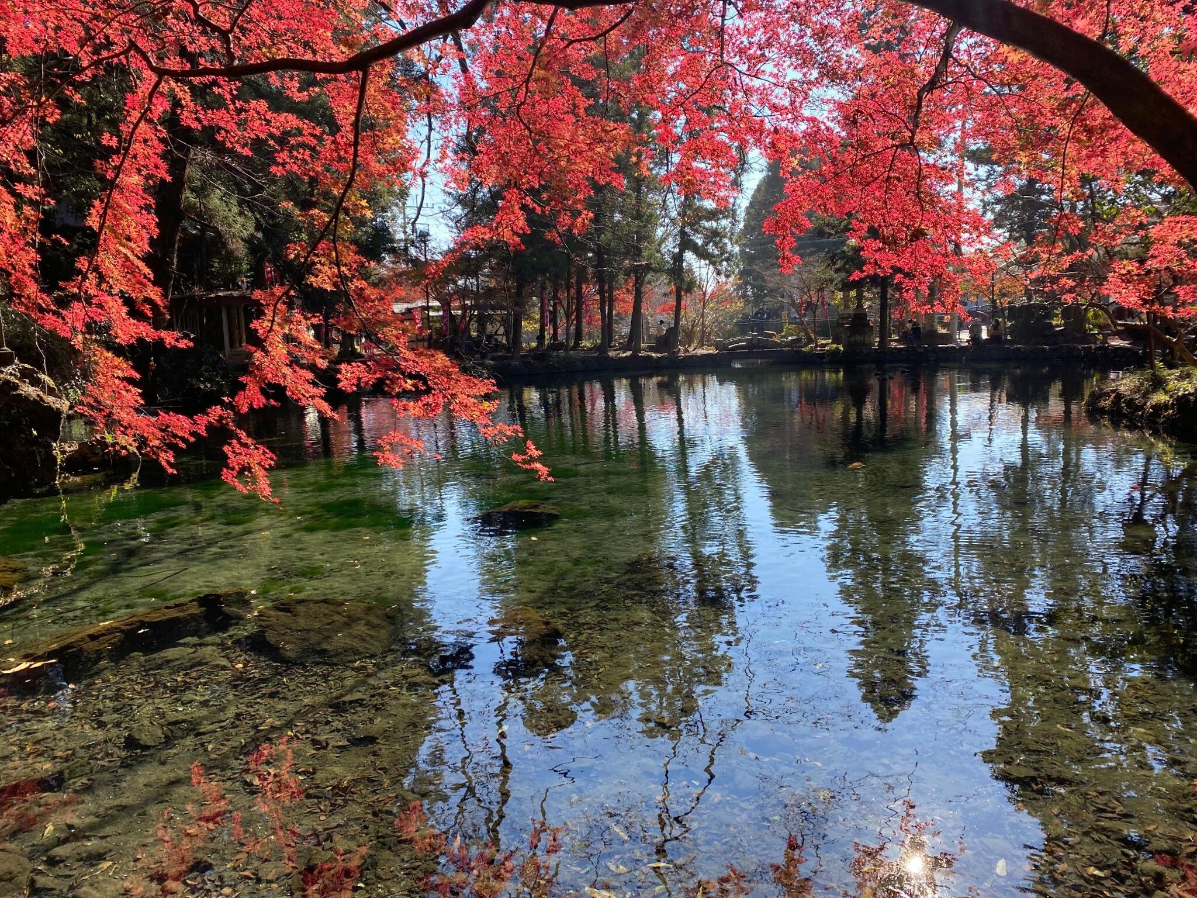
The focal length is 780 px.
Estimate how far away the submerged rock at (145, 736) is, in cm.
409.8
